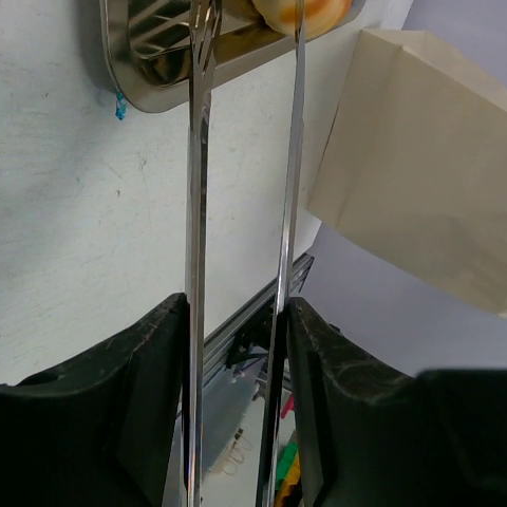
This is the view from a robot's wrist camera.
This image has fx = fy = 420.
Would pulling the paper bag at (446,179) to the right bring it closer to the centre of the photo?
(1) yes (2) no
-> (2) no
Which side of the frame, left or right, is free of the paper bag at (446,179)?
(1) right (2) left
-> (2) left
